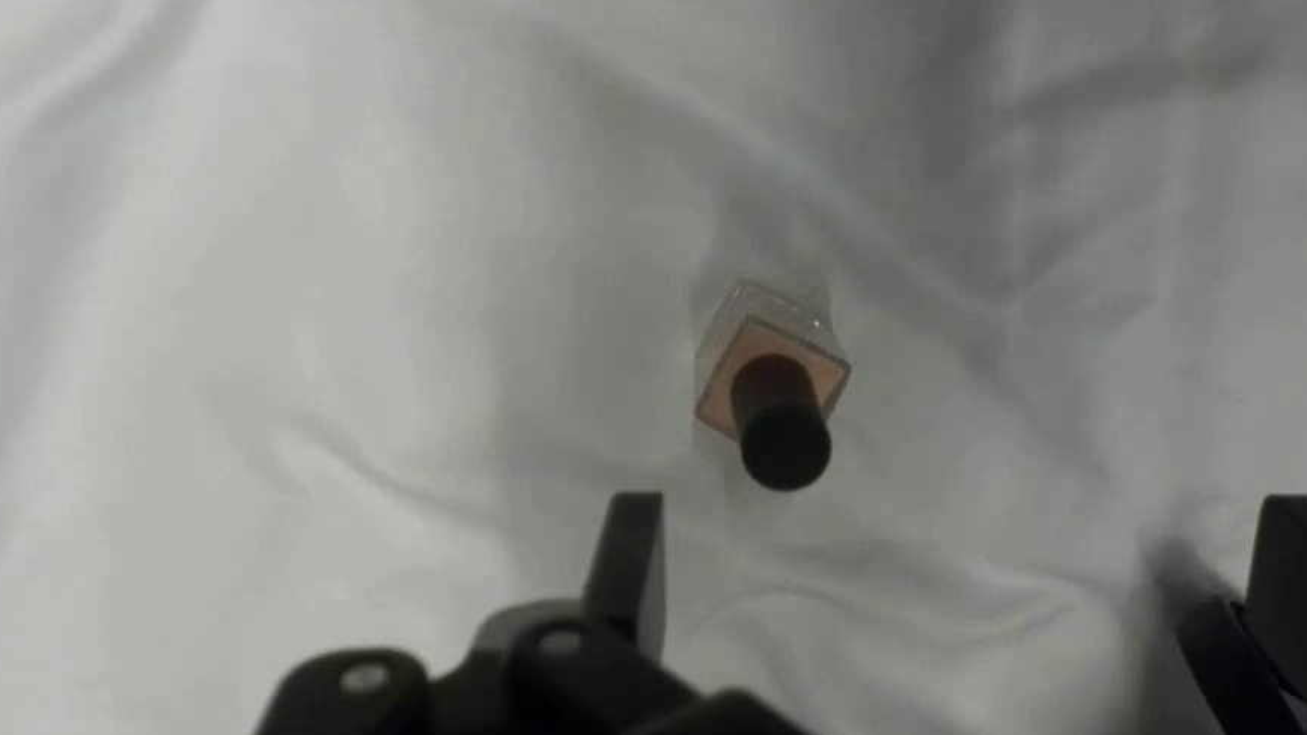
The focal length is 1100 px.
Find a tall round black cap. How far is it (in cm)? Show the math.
Pixel: (771, 390)
Opposite edges: (738, 434), (819, 411)
Size in the image = √((819 − 738)² + (434 − 411)²) = 84 px
Physical size ≈ 1.6 cm
Distance from the camera = focal length × physical size ÷ size in the image = 1100 × 1.6 ÷ 84 = 21.0 cm
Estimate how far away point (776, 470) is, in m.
0.208
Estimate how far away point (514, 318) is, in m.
0.274
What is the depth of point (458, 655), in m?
0.298
